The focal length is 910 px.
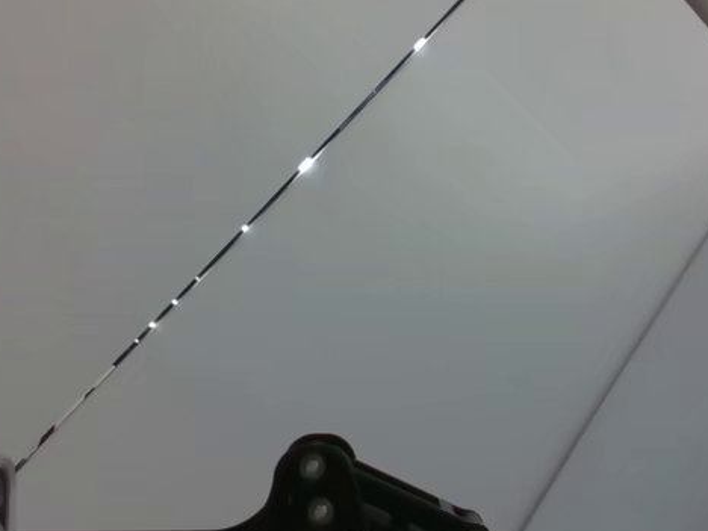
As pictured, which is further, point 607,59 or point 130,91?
point 607,59

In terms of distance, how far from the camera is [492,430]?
0.83 meters

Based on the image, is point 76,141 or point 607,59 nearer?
point 76,141

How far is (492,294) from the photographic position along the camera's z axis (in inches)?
33.32

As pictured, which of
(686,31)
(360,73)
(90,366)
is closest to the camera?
(90,366)

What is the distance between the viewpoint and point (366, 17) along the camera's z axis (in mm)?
828

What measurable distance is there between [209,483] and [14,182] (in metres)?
0.28

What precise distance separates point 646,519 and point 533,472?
0.13 metres

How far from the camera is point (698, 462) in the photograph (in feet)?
2.40

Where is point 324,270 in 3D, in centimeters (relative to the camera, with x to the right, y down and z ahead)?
(-2.6, 0.4, 79.7)

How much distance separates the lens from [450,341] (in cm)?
82.9

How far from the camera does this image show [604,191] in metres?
0.89

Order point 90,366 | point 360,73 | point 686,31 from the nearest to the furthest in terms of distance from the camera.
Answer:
point 90,366, point 360,73, point 686,31

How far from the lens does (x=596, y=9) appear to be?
90.6 cm

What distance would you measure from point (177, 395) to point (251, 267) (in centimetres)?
12.0

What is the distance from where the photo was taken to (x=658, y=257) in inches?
35.79

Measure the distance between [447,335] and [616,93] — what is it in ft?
1.01

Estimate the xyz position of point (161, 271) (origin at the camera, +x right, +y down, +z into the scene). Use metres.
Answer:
(-0.154, 0.005, 0.745)

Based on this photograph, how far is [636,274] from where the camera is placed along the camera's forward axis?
899 millimetres

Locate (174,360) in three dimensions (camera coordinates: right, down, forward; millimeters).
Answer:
(-143, 76, 743)

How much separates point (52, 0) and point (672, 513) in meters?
0.63

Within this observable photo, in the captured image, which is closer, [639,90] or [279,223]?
[279,223]

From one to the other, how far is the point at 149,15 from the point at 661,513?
1.890ft
